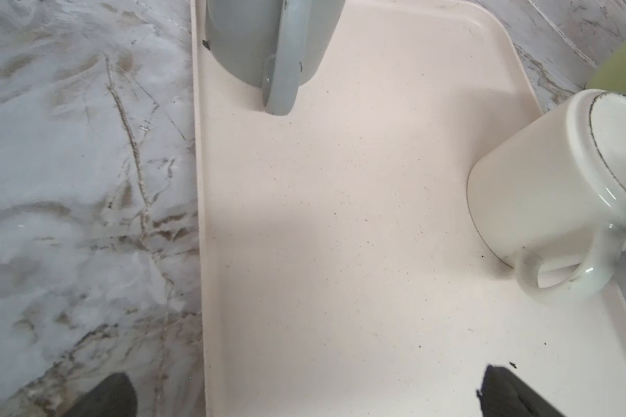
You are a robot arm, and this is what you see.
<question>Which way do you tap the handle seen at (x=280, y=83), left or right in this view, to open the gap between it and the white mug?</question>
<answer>left</answer>
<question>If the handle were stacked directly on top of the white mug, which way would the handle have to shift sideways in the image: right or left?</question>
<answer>right</answer>
